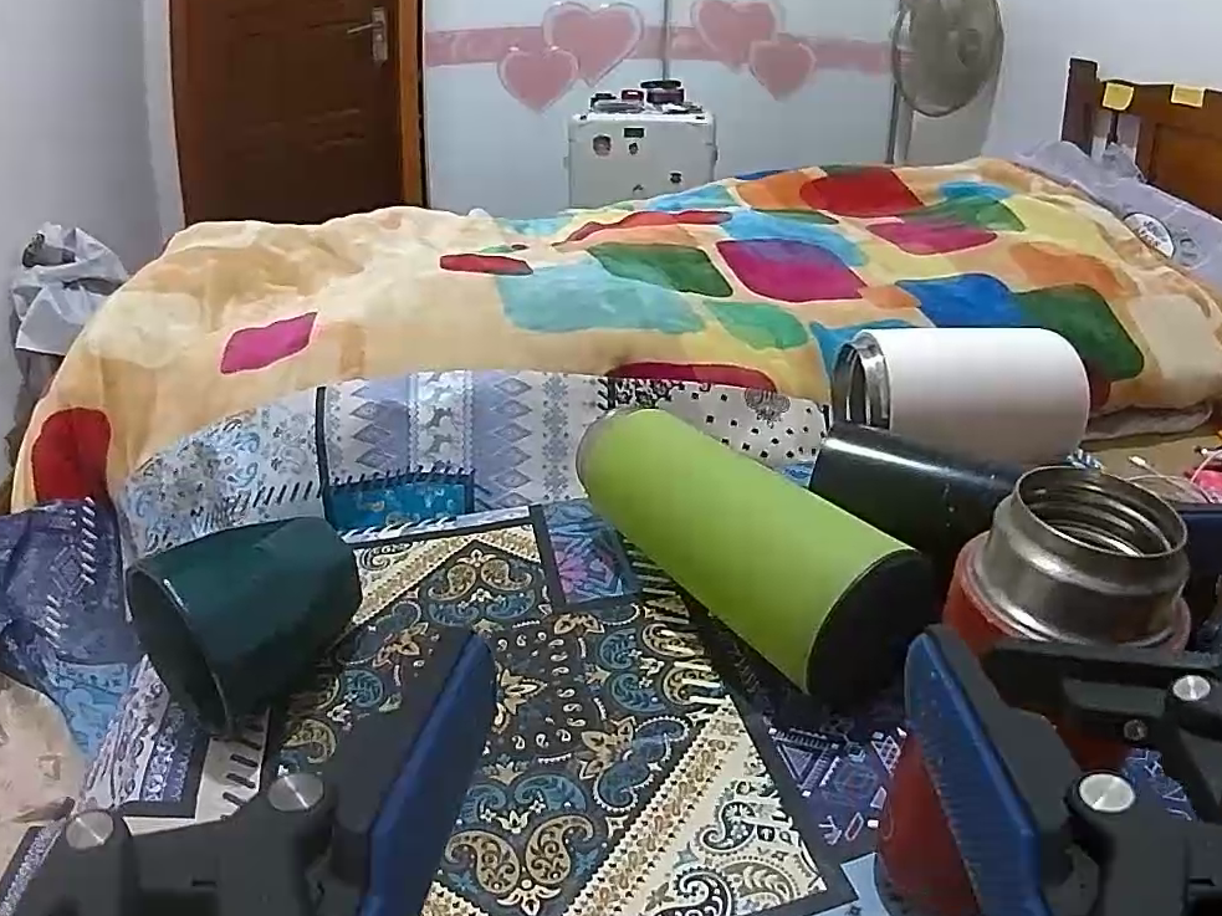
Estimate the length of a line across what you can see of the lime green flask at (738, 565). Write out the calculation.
Real span ≈ 6.0 cm
Edges: (709, 612), (791, 480)
Span in the image = √((791 - 709)² + (612 - 480)²) = 155 px
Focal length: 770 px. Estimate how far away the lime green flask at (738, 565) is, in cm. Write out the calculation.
Depth = focal length · real span / span in the image = 770 · 6.0 / 155 = 29.8 cm
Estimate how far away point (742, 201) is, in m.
1.156
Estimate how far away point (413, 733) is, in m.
0.086
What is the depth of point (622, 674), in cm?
28.7
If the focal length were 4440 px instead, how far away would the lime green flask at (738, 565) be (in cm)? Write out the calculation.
Depth = focal length · real span / span in the image = 4440 · 6.0 / 155 = 171.9 cm
